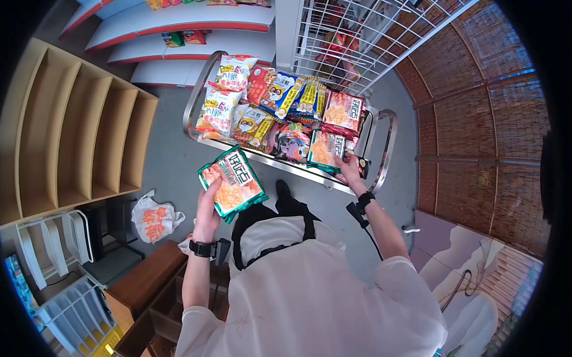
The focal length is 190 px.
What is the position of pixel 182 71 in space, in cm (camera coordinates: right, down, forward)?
(-80.8, -86.1, 111.0)

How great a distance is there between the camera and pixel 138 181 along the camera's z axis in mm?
1307

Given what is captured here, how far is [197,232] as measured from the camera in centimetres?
37.9

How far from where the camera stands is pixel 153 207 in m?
1.447

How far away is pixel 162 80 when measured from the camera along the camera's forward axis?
45.04 inches

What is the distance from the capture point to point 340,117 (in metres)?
0.565

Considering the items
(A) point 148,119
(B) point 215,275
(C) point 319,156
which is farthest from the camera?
(A) point 148,119

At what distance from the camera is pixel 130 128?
1.041 meters

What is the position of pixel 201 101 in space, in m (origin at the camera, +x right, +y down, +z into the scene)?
(-0.300, -0.280, 0.569)

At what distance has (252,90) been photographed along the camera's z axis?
59.4cm

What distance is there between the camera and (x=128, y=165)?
113.5cm

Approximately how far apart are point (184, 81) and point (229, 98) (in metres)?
0.976

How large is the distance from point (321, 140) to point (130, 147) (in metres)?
1.489

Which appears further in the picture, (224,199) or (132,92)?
(132,92)

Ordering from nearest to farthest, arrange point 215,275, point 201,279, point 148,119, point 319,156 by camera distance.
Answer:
point 201,279
point 319,156
point 215,275
point 148,119

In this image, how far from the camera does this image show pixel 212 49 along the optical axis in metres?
0.790

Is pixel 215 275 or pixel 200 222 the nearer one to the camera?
pixel 200 222

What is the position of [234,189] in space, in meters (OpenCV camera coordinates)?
(-0.117, 0.025, 0.412)

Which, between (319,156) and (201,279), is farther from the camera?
(319,156)

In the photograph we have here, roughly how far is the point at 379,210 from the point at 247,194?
34.4 cm

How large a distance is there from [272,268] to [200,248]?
0.186 m

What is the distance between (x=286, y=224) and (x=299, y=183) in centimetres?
94.4

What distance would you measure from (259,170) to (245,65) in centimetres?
93.0
